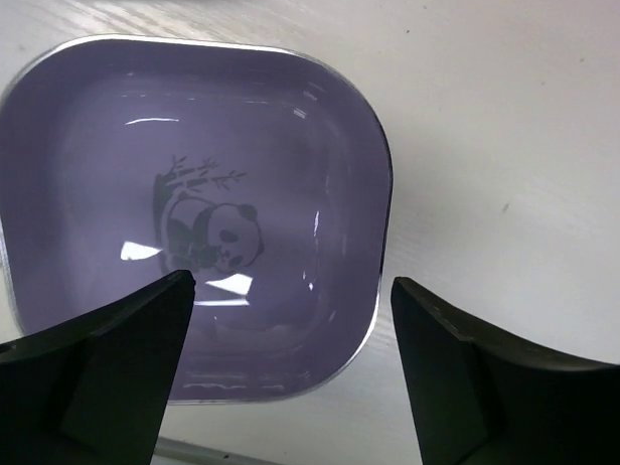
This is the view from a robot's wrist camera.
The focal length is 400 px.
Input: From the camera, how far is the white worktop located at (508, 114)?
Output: 18.3 centimetres
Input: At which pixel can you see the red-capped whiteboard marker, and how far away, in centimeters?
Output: Not found
